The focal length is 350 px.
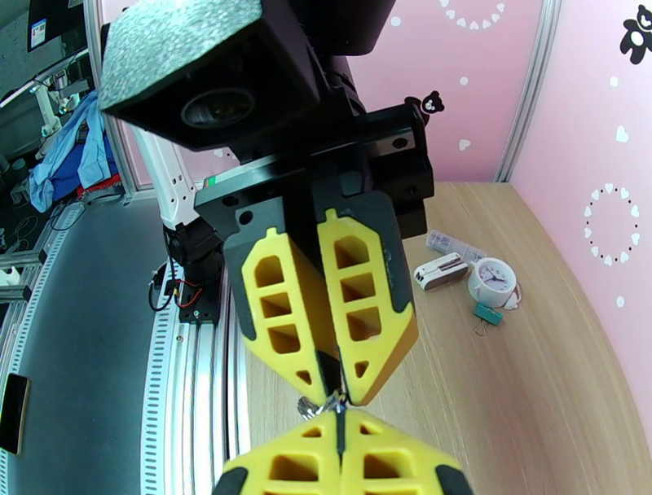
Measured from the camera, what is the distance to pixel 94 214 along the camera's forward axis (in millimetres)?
680

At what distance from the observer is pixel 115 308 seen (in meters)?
0.51

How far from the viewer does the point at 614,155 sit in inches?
19.57

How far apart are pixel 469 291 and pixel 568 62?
2.046 feet

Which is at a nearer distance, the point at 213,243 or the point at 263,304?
the point at 263,304

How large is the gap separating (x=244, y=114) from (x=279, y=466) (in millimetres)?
86

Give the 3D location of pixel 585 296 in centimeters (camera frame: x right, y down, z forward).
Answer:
(54.8, 9.0, 59.9)

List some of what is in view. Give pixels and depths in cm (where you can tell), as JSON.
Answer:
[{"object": "metal ring", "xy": [320, 404]}, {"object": "white clock-face charm", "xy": [491, 282], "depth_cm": 57.2}, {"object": "clear strip", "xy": [453, 243]}, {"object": "teal clip", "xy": [487, 315], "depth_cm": 54.9}]

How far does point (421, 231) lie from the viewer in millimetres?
162

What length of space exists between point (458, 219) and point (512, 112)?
1.232ft

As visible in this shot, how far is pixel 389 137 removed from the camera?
12.6 cm

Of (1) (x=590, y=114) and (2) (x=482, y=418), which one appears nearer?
(2) (x=482, y=418)

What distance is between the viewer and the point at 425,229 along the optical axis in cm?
16.2

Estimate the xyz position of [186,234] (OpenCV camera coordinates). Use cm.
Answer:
(-21.7, -3.2, 45.5)

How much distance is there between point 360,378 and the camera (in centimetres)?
10.9

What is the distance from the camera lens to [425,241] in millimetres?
671

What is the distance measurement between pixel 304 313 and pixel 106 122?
78.3 cm

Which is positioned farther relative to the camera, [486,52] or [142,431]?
[486,52]
